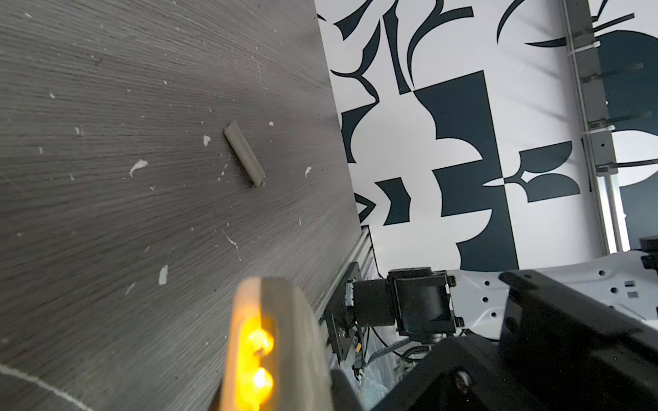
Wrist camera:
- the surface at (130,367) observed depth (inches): 6.2
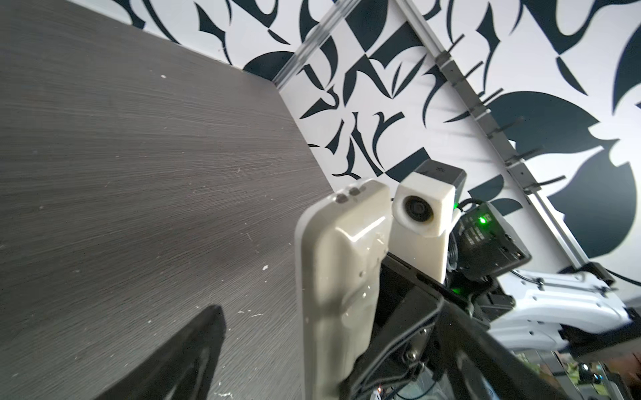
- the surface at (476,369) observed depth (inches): 2.9
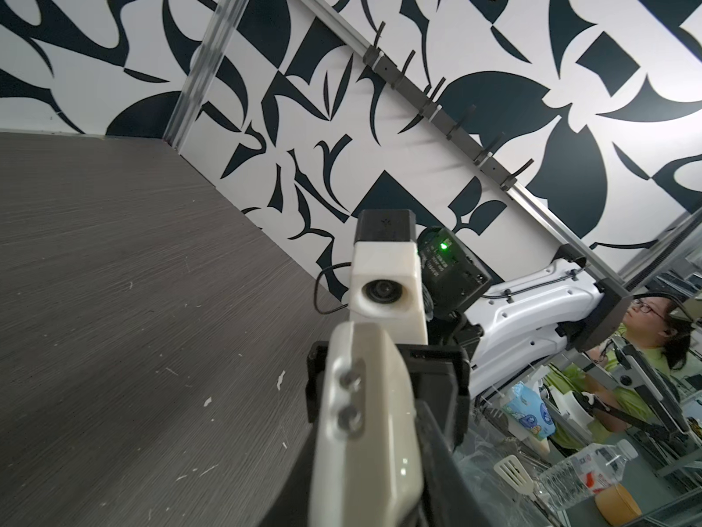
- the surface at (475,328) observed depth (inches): 11.7
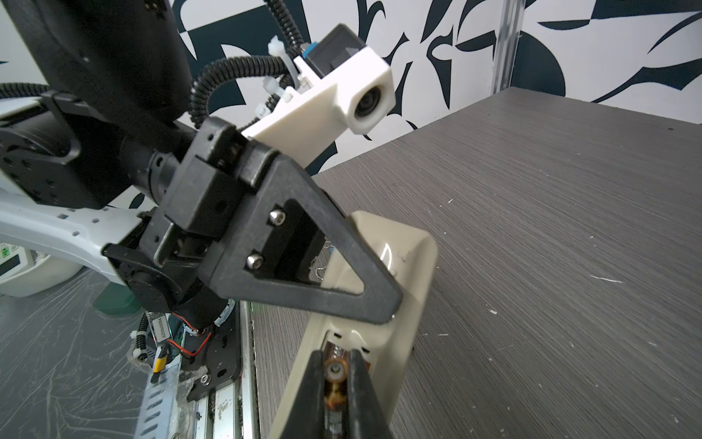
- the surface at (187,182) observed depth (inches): 4.0
